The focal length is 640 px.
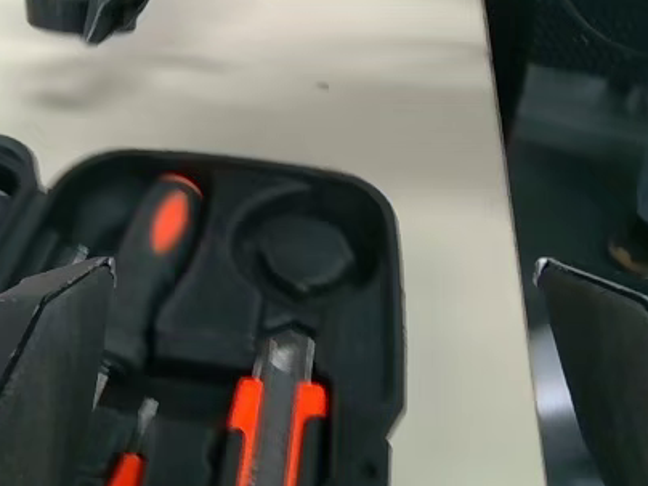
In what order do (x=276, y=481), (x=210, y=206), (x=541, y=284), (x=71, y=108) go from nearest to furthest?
1. (x=541, y=284)
2. (x=276, y=481)
3. (x=210, y=206)
4. (x=71, y=108)

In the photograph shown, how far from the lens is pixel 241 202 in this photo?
247 mm

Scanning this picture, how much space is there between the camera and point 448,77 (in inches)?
13.88

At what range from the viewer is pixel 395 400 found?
0.618 feet

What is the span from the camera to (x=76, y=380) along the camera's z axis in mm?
83

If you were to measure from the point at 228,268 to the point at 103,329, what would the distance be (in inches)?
5.06

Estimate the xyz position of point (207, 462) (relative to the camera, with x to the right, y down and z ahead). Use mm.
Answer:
(-33, 63, 178)

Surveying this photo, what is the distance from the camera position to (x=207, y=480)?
0.175 metres

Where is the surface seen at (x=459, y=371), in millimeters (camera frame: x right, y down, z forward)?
(47, 45, 225)

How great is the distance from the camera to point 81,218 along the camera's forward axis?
24.7 centimetres

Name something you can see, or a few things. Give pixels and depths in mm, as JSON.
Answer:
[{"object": "orange-black utility knife", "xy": [263, 480], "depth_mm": 173}]

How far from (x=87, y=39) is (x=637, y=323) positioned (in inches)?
11.67

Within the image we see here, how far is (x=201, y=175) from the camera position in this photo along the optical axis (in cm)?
26.3

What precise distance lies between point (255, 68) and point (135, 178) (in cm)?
11.5

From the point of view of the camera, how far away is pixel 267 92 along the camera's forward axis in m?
0.332

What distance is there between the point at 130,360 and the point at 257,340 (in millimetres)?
42

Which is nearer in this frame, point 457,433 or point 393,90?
point 457,433

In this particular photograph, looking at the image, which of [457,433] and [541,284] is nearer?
[541,284]
